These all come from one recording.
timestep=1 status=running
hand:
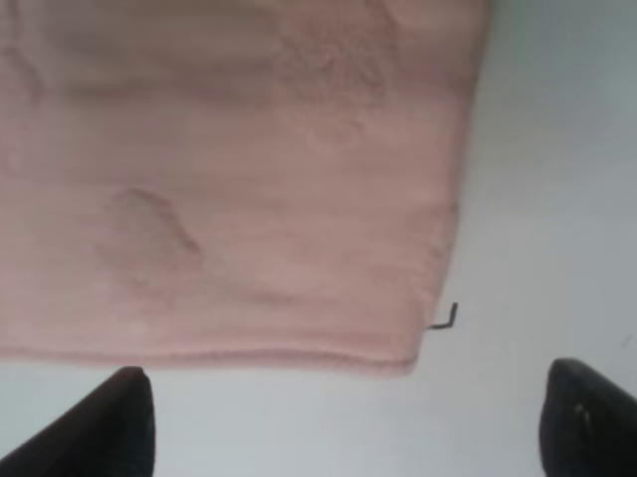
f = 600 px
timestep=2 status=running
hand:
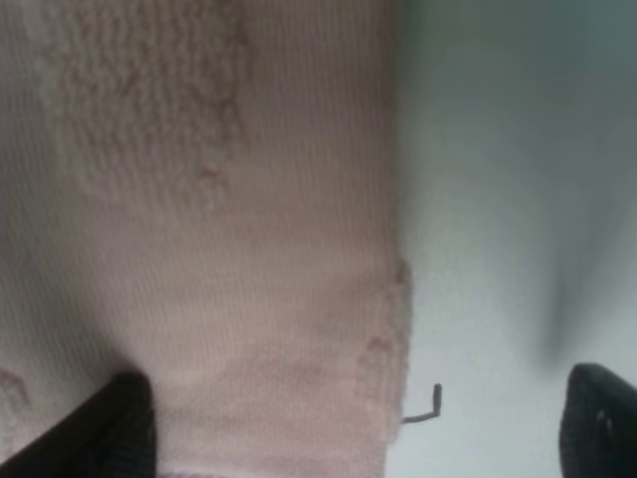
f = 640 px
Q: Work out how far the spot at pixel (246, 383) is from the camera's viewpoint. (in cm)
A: 12.0
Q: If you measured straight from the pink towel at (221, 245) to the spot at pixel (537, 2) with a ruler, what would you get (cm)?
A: 6.0
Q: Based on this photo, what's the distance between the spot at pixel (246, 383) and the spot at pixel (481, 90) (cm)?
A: 6.6
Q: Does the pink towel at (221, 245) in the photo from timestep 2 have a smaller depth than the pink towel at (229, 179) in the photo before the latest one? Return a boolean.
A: True
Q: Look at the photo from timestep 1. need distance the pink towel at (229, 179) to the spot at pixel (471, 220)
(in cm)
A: 6.5
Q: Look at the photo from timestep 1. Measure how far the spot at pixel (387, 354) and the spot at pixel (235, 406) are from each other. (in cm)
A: 4.7
